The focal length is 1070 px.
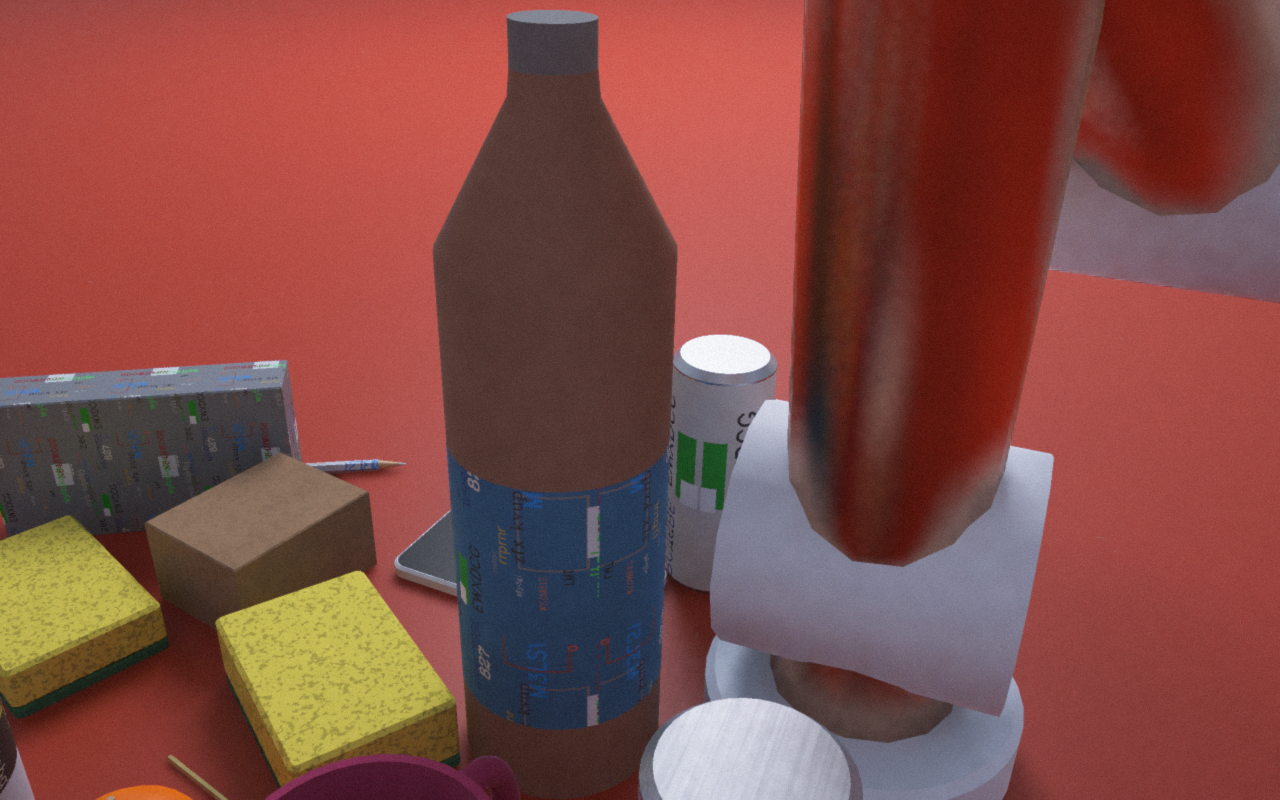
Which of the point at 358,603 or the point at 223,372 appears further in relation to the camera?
the point at 223,372

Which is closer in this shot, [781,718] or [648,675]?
[781,718]

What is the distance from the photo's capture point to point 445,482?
0.675m

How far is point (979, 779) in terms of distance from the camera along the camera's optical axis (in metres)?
0.429

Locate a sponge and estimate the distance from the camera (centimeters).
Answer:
(334, 680), 46.3 centimeters

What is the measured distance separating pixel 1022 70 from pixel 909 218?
4.9 centimetres

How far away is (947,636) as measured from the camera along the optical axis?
390 mm

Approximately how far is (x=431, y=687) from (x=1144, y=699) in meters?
0.339

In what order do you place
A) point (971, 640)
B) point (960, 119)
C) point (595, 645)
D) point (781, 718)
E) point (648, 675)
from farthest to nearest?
point (648, 675)
point (595, 645)
point (971, 640)
point (781, 718)
point (960, 119)

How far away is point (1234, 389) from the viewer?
0.815 meters

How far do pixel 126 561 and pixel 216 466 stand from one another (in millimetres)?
70

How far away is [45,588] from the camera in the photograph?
530 mm

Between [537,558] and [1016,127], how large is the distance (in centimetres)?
22.2

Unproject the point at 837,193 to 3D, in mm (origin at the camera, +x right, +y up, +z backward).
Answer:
(58, 60, -313)

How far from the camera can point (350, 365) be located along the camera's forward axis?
2.685ft

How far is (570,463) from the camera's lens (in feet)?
1.243

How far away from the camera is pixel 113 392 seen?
58.7 cm

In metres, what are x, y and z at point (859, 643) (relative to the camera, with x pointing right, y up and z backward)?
(0.084, -0.093, -0.407)
